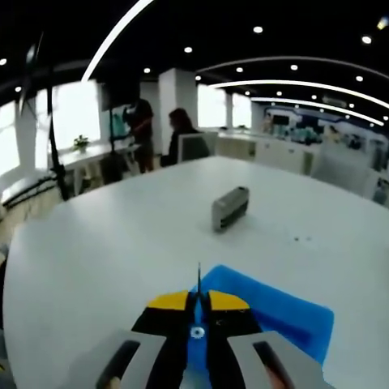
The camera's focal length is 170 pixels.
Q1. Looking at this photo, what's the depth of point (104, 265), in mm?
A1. Approximately 263 mm

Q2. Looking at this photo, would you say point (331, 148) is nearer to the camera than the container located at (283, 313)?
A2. No

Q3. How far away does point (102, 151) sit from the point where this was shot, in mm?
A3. Approximately 2017 mm

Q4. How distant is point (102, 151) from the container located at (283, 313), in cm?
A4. Approximately 241.1 cm

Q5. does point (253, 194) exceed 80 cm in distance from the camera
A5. No

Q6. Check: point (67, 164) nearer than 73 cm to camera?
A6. No

